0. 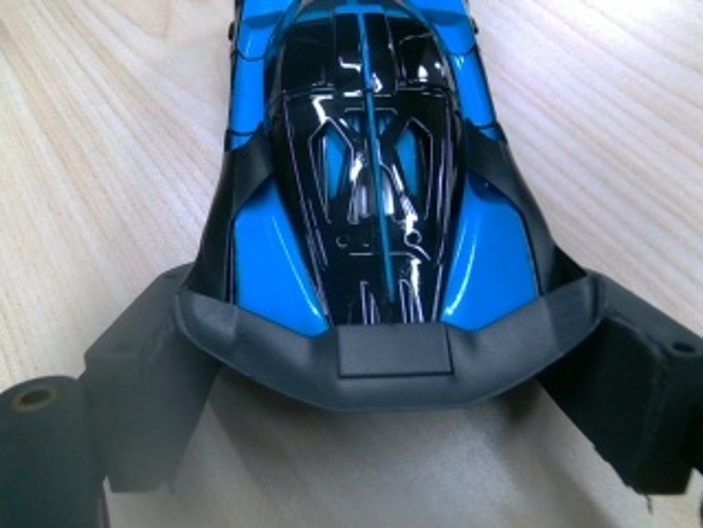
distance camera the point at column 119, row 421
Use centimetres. Roughly 6.4 centimetres.
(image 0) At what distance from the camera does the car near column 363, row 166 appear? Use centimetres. Roughly 8.2 centimetres.
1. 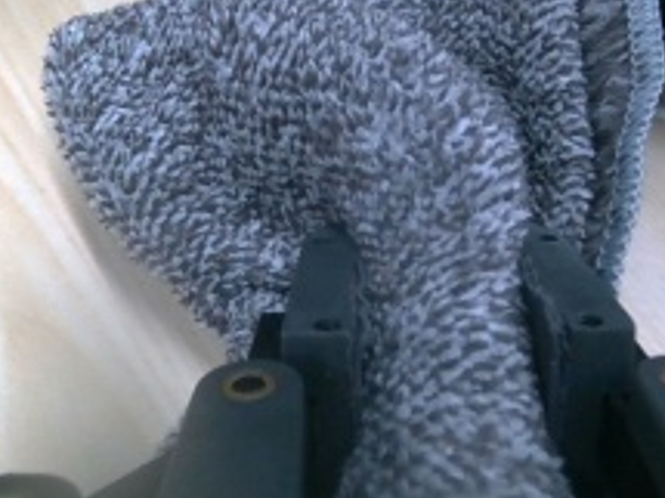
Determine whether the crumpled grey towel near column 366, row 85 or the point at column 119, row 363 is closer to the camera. The crumpled grey towel near column 366, row 85.
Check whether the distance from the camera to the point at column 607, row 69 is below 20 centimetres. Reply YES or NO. YES.
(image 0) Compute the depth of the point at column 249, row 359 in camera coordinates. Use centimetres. Roughly 6.4 centimetres.
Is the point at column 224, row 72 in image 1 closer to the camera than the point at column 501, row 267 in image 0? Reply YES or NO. NO.
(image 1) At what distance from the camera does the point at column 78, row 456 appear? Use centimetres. Roughly 11.4 centimetres.
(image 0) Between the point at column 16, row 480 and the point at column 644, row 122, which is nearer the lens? The point at column 16, row 480.
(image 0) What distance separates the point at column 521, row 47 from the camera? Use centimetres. Roughly 15.9 centimetres.
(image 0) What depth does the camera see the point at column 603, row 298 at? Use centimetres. Roughly 7.4 centimetres.
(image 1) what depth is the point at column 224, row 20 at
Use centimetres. Roughly 10.8 centimetres.
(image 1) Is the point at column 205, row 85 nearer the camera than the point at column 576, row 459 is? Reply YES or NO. NO.
